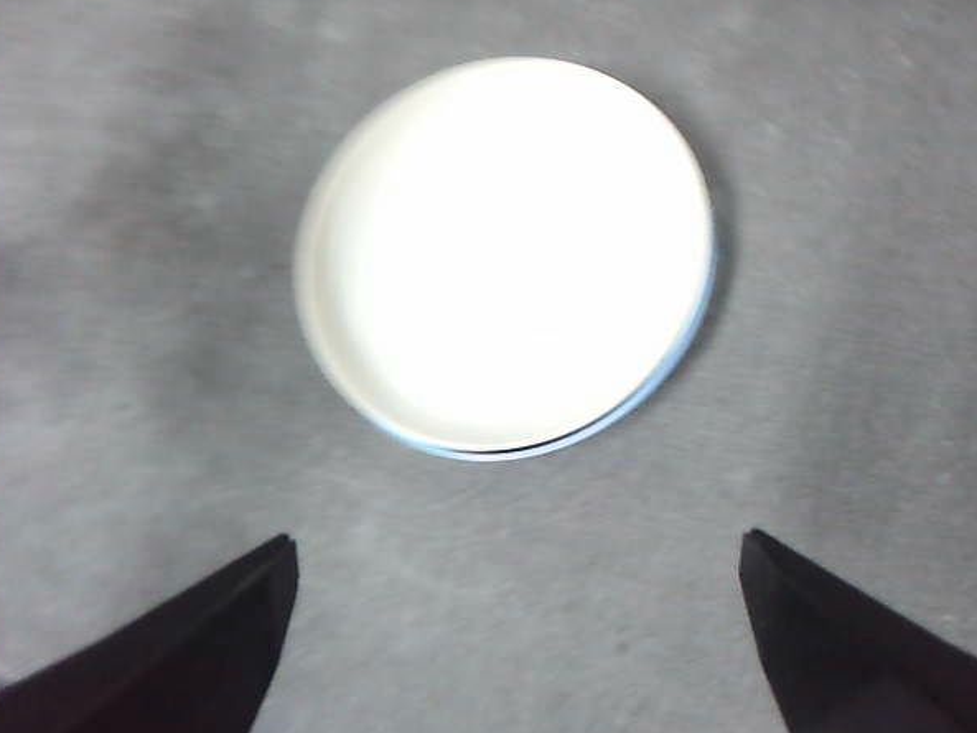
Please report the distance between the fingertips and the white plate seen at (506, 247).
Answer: approx 286 millimetres
